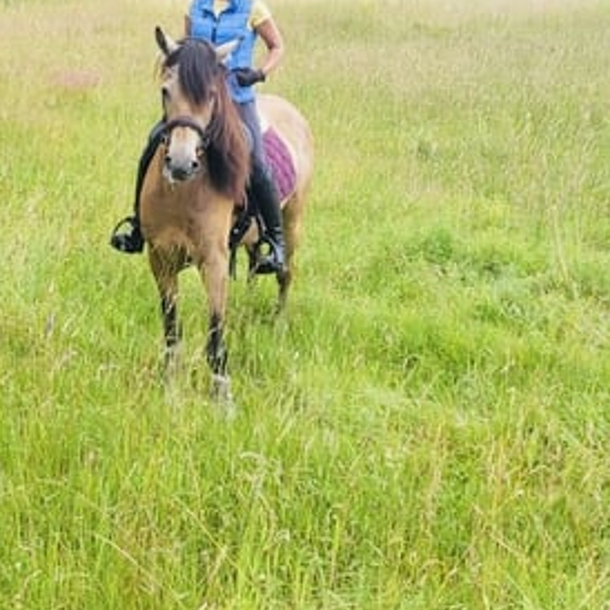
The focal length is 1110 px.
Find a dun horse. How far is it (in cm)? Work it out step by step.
Location: (212, 188)
Edges: (217, 50), (217, 392)
Span in the image = 392 - 50 = 342 px
Physical span ≈ 139.9 cm
Distance from the camera = focal length · physical span / span in the image = 1110 · 139.9 / 342 = 454.1 cm
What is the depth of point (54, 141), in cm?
490.9
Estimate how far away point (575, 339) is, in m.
4.14
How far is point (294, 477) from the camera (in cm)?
367.4
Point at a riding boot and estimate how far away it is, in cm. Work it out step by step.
Location: (132, 221)
Edges: (125, 252), (154, 134)
Span in the image = √((154 - 125)² + (252 - 134)²) = 122 px
Physical span ≈ 52.2 cm
Distance from the camera = focal length · physical span / span in the image = 1110 · 52.2 / 122 = 474.9 cm
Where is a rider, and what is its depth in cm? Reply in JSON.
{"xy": [243, 32], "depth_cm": 437.5}
